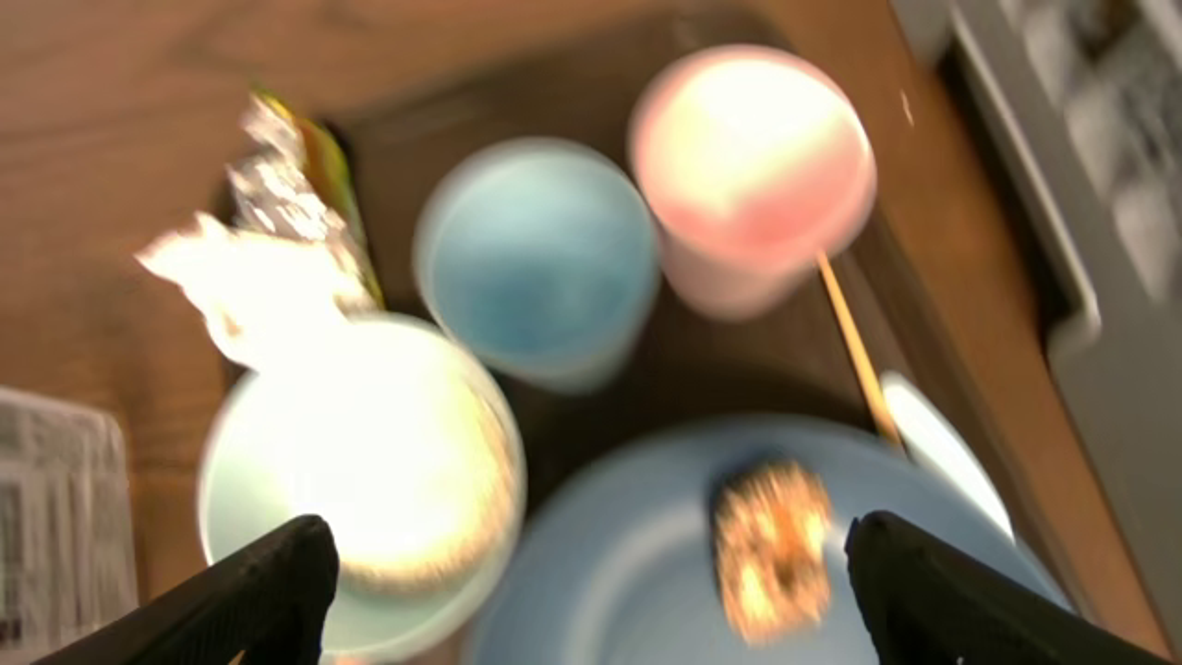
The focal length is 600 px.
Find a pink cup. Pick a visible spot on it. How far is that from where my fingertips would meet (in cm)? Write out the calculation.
Where the fingertips would meet: pixel (589, 545), depth ≈ 9.5 cm
Pink cup: pixel (752, 157), depth ≈ 23.0 cm
Forward = object depth − fingertip depth = 23.0 − 9.5 = 13.5 cm
Right of the fingertips ≈ 6.1 cm
Down from the fingertips ≈ -10.1 cm
Distance = √(forward² + right² + down²) = √(13.5² + 6.1² + (-10.1)²) = 17.9 cm
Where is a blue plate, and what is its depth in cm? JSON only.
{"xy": [604, 599], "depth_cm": 23.1}
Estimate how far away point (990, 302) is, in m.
0.26
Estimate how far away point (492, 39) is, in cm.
32.8
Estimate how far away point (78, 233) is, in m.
0.32
